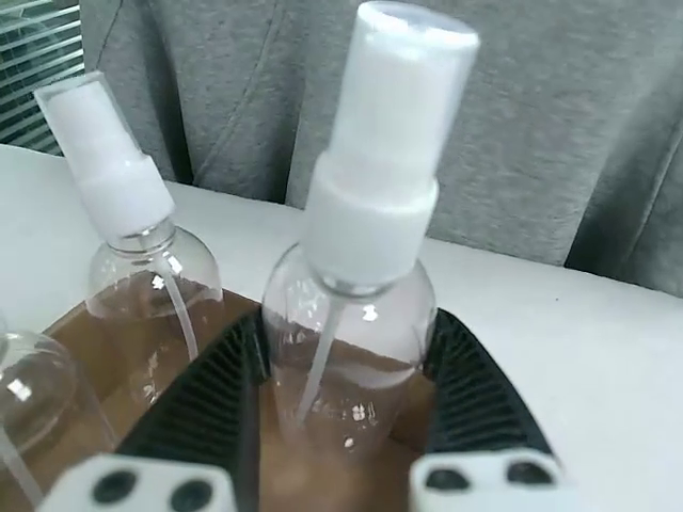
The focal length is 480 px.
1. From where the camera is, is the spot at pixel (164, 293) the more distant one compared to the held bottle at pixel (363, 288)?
Yes
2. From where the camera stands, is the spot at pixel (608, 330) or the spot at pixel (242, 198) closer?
The spot at pixel (608, 330)
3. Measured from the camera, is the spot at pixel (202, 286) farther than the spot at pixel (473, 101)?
No
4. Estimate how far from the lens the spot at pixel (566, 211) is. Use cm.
Roughly 28.6 cm
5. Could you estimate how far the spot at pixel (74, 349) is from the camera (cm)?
Roughly 19.6 cm
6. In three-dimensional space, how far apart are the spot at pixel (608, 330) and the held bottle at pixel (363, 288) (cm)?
Roughly 23.2 cm
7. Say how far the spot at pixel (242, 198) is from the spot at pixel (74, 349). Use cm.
Roughly 18.4 cm
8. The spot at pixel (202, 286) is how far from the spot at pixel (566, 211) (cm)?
Roughly 21.8 cm
